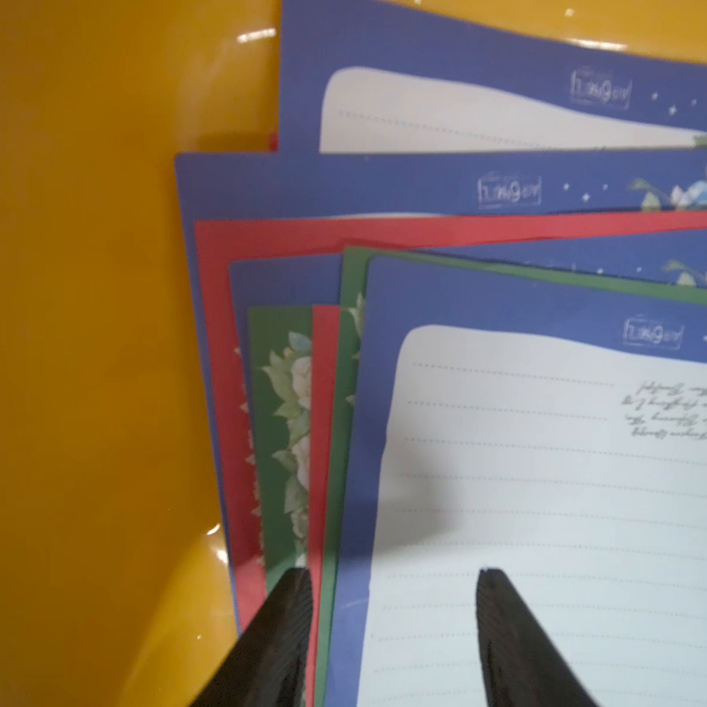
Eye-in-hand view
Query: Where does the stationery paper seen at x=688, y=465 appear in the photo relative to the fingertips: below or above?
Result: above
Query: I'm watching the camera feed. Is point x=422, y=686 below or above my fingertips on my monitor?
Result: below
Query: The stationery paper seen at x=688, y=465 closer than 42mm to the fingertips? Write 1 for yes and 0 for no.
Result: 0
